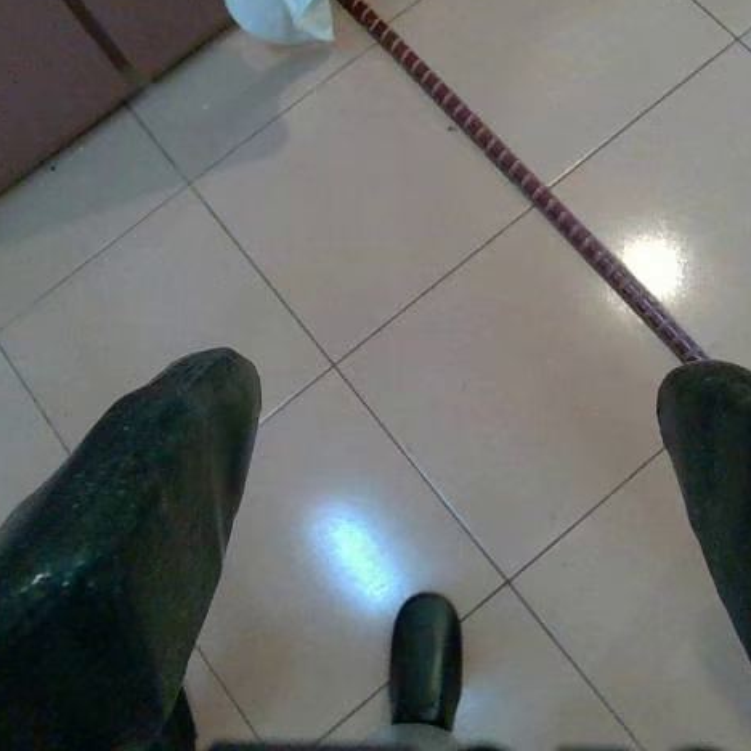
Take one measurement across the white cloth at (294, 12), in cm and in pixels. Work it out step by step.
Physical size ≈ 11.7 cm
Edges: (230, 12), (329, 12)
Apparent size = 329 - 230 = 99 px
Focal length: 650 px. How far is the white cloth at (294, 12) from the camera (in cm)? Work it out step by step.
Distance = focal length × physical size / apparent size = 650 × 11.7 / 99 = 76.8 cm
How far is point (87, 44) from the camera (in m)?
0.74
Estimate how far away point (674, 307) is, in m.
0.71
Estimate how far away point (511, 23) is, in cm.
81.2
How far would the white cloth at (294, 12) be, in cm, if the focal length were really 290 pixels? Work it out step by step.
Distance = focal length × physical size / apparent size = 290 × 11.7 / 99 = 34.3 cm
